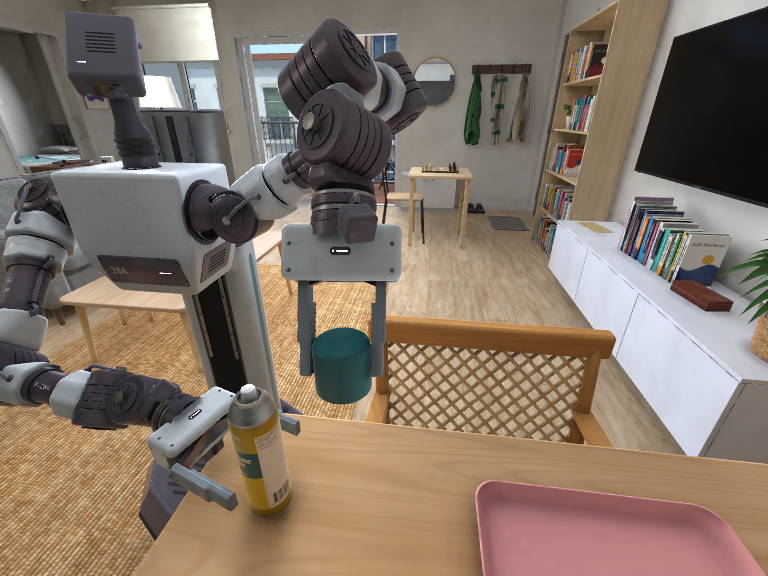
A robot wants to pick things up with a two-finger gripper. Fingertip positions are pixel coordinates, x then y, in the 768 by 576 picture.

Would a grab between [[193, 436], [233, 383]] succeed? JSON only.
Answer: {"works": false, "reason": "misses"}

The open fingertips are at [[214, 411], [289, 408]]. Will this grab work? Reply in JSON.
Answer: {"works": true}

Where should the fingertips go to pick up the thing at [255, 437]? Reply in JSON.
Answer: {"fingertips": [[219, 412], [280, 416]]}

